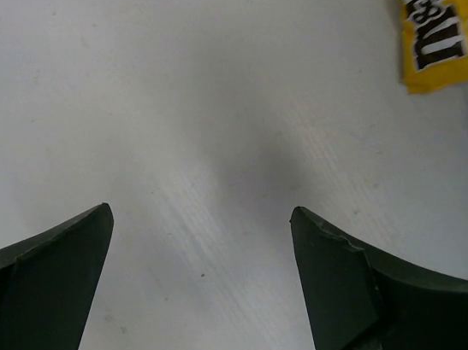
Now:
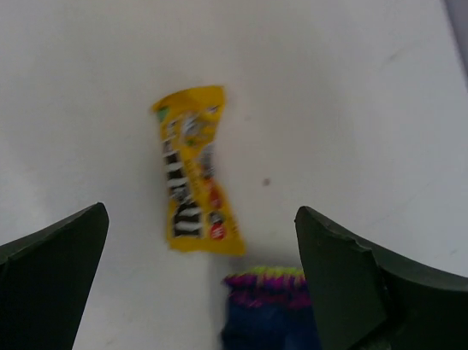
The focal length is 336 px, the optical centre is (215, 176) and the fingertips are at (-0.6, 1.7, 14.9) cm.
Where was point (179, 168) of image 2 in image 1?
out of view
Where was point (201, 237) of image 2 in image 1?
[462, 55]
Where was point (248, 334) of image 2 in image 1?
out of view
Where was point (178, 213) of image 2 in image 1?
[420, 39]
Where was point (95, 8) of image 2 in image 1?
out of view
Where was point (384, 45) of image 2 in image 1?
out of view
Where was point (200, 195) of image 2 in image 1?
out of view
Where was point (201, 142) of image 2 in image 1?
out of view
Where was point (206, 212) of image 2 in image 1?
[467, 17]
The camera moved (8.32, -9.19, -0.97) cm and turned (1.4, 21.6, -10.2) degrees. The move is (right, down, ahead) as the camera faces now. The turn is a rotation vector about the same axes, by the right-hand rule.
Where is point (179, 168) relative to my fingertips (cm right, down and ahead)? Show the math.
In image 1: out of view, so can't triangulate
Estimated depth ≈ 23.6 cm
Right of the camera = (x − centre x) × depth ÷ focal length = (179 − 215) × 23.6 ÷ 336 = -2.5 cm
Down from the camera = (y − centre y) × depth ÷ focal length = (168 − 176) × 23.6 ÷ 336 = -0.6 cm
From the fingertips = (right, down, depth) − fingertips = (-2.5, -0.6, 23.6) − (-0.6, 1.7, 14.9) = (-1.9, -2.3, 8.7) cm
Between the fingers? no
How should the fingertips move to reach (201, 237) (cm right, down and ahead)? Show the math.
In image 1: (462, 55)
Lens distortion: small
Corrected for the turn = (462, 55) rotated by (-1.4, -21.6, 10.2) degrees = (316, 112)
Disparity in y = 112 − 237 = -125 px
Pixels from centre = 112 − 176 = -64 px
Depth = (focal length × move down − pixels from centre × move ahead) ÷ disparity = (336 × (-9.19) − (-64) × (-0.97)) ÷ (-125) = (-3087.84 − 62.08) ÷ (-125) = -3149.92 ÷ (-125) = 25.2 cm
Right of the camera = (x − centre x) × depth ÷ focal length = (201 − 215) × 25.2 ÷ 336 = -1.1 cm
Down from the camera = (y − centre y) × depth ÷ focal length = (237 − 176) × 25.2 ÷ 336 = 4.6 cm
From the fingertips = (right, down, depth) − fingertips = (-1.1, 4.6, 25.2) − (-0.6, 1.7, 14.9) = (-0.5, 2.9, 10.3) cm
Between the fingers? no
